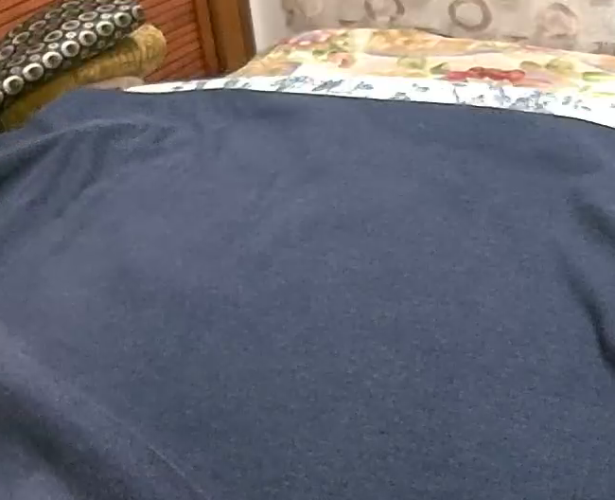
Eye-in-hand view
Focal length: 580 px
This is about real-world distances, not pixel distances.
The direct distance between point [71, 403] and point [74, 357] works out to 0.036 m.
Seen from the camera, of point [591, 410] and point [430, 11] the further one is point [430, 11].
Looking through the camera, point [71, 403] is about 0.162 m away.
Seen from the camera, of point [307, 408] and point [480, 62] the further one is point [480, 62].
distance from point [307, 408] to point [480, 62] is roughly 1.286 m
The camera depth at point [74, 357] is 0.195 m.
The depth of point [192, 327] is 0.197 m.
